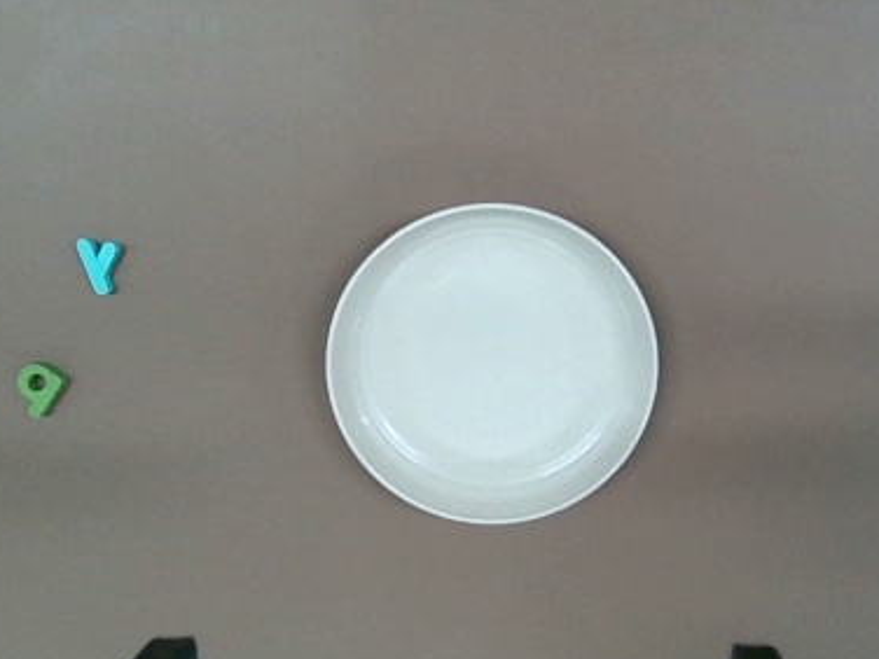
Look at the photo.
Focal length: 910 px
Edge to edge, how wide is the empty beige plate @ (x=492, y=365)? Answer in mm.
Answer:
I'd say 198 mm.
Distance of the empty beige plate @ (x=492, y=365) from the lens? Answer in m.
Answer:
The empty beige plate @ (x=492, y=365) sits about 0.561 m away.
